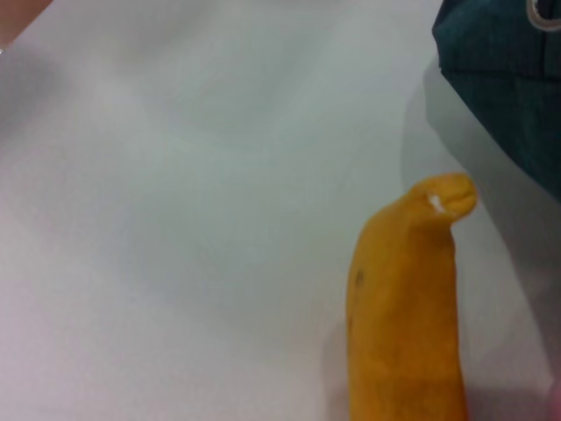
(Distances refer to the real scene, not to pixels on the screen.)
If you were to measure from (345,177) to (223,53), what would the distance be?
0.085 metres

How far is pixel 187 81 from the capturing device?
252 millimetres

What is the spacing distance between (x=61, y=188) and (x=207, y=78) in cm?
8.3

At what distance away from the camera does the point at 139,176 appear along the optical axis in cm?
23.7

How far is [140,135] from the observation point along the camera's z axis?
242 mm

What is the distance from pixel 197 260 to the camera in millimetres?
232

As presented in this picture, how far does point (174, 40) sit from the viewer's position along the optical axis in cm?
25.6

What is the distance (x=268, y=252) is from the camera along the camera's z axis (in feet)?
0.782

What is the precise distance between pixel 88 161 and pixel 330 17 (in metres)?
0.139

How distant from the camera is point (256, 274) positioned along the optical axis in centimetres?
23.5

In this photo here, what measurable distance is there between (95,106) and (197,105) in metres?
0.046

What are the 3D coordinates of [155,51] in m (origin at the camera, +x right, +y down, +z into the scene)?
(-0.062, -0.076, 0.253)

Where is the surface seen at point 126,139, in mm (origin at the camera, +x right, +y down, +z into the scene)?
(-72, -33, 241)

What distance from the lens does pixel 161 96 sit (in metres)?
0.248

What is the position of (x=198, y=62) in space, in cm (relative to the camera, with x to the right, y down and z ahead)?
(-4.2, -7.2, 25.5)

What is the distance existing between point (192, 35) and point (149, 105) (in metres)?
0.042

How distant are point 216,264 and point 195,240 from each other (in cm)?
1.4

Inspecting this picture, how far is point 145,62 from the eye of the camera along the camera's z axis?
0.251m
